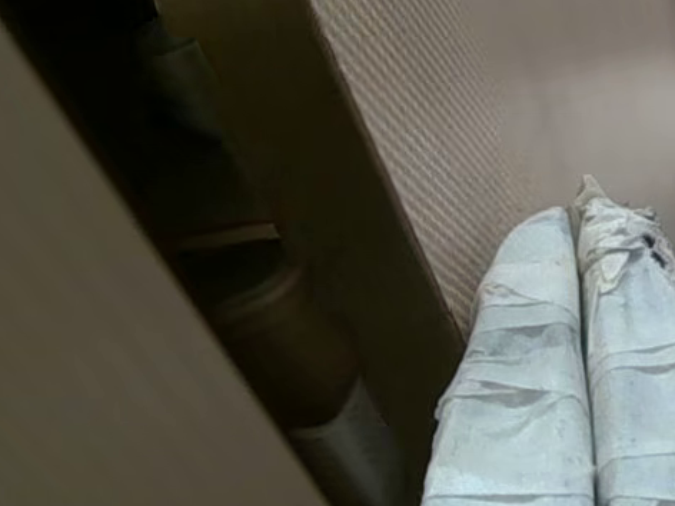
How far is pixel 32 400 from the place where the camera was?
0.909m

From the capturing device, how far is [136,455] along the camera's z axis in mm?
923

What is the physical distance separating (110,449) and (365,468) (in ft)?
0.826

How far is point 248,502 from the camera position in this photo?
92.7 cm

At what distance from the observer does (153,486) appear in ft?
3.122

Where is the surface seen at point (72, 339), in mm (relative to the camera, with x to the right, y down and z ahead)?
(-220, 75, 829)

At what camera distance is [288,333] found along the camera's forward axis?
36.63 inches

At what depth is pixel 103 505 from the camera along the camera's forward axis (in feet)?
3.295

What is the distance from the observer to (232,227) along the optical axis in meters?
0.858

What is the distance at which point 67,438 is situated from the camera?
0.935 meters

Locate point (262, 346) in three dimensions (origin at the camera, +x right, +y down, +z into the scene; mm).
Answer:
(-70, 93, 932)

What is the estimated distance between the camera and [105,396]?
0.871 meters

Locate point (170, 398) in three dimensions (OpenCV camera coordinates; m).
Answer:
(-0.143, 0.129, 0.847)
